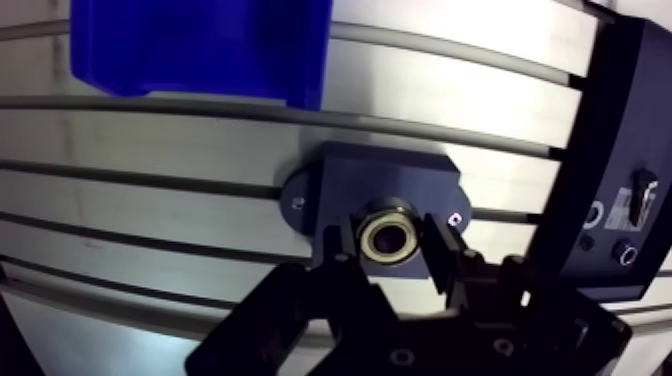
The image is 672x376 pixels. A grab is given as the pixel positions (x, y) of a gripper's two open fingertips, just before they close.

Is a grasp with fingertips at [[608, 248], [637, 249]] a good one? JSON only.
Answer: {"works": true}

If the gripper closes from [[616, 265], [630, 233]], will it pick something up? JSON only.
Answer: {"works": true}

